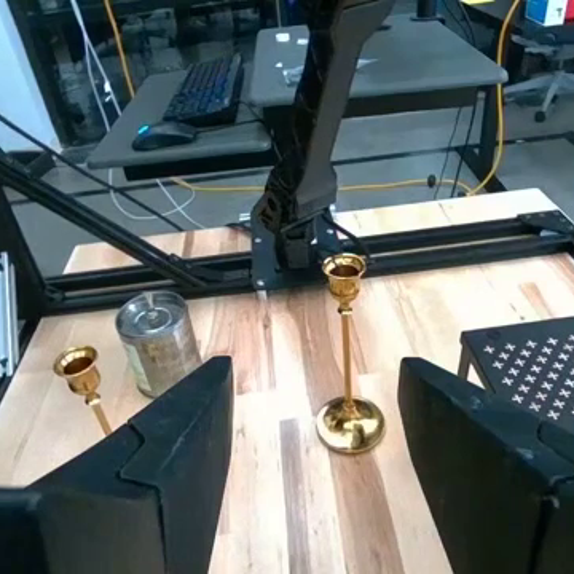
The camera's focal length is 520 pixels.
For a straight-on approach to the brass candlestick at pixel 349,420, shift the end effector 0.060 m right and 0.242 m down.
